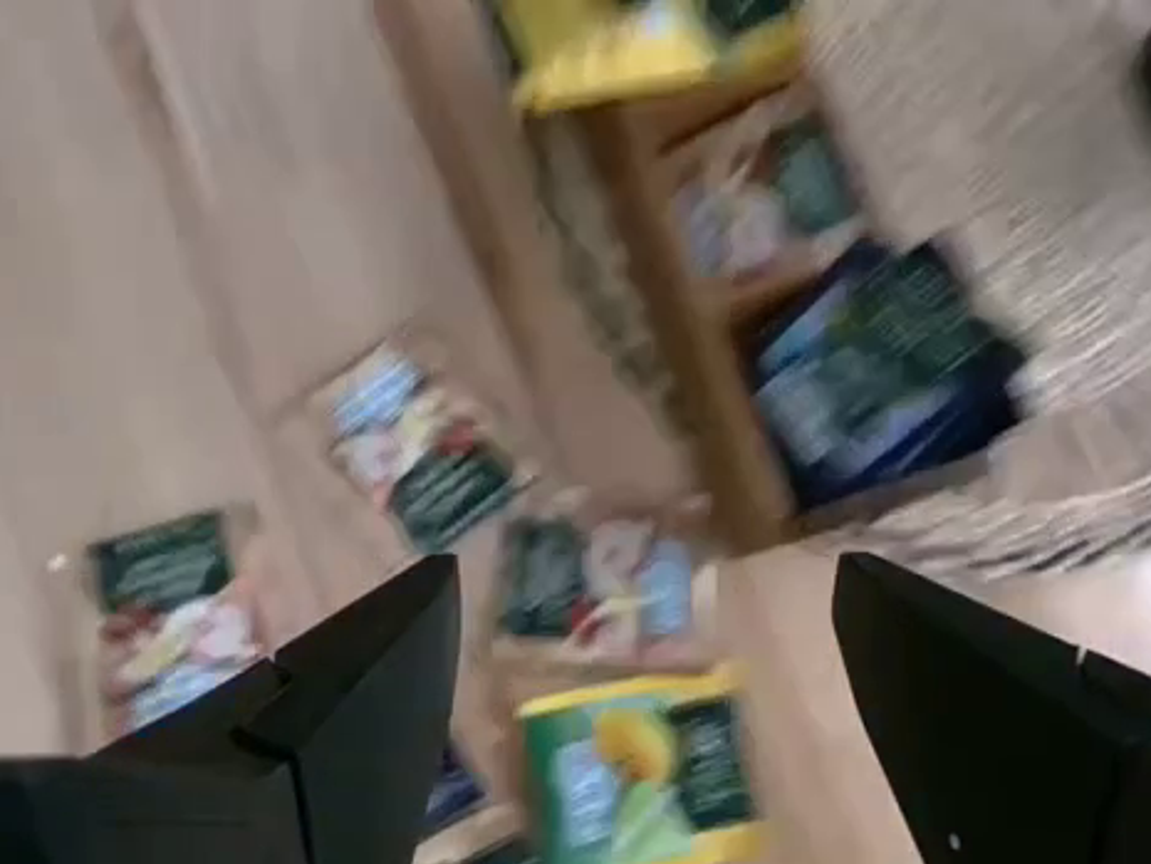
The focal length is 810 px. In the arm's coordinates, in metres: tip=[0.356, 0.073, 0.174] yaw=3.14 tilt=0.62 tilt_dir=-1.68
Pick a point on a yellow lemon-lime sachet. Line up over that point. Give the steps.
Yellow lemon-lime sachet: at (647, 815)
Spot straight below the gripper: (579, 629)
Gap right in the picture ≈ 0.023 m
Gap up in the picture ≈ -0.061 m
Picture right, in the arm's axes = (cos(yaw), sin(yaw)) = (cos(3.14), sin(3.14)) = (-1.000, 0.002)
Picture up, in the arm's axes = (-sin(yaw), cos(yaw)) = (-0.002, -1.000)
Move = gap right × picture right + gap up × picture up = 0.023 × (-1.000, 0.002) + (-0.061) × (-0.002, -1.000) = (-0.023, 0.061) m
Goal = tip + move = (0.356, 0.073) + (-0.023, 0.061) = (0.333, 0.134) m
Length of the move = √((-0.023)² + 0.061²) = 0.065 m
Already lined up (within 0.02 m)? 0.065 ≥ 0.02, so no
